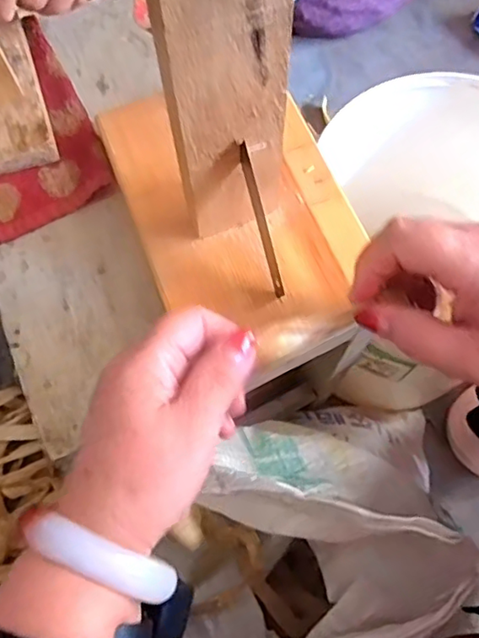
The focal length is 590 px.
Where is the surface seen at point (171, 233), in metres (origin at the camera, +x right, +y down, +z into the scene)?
(-0.044, -0.056, 0.386)

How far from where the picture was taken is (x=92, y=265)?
41.1 centimetres

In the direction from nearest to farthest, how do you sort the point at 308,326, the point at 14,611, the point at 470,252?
the point at 14,611
the point at 470,252
the point at 308,326

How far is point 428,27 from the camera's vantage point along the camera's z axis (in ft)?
3.46

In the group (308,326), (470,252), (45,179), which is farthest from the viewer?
(45,179)

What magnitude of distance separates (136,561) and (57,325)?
193 mm

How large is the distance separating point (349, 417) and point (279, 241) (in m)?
0.36

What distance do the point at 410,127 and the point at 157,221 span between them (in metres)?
0.42

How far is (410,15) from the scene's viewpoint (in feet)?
3.50

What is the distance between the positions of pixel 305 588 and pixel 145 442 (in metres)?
0.45

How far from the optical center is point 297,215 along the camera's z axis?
1.289 ft

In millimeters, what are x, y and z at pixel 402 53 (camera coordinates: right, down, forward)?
(295, -481, 1049)

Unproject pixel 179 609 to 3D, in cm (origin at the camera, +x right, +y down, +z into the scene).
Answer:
(-3.0, 14.5, 30.1)

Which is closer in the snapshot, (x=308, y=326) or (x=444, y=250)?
(x=444, y=250)

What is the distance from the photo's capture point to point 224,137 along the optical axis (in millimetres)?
305

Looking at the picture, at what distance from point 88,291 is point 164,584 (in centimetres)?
20.9

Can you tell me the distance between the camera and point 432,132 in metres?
0.67

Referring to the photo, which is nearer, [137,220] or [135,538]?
[135,538]

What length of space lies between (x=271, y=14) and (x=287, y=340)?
5.71 inches

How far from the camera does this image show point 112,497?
9.37 inches

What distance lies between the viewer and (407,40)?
3.452 ft

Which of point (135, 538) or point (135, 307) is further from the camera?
point (135, 307)

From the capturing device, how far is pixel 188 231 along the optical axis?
0.39 metres
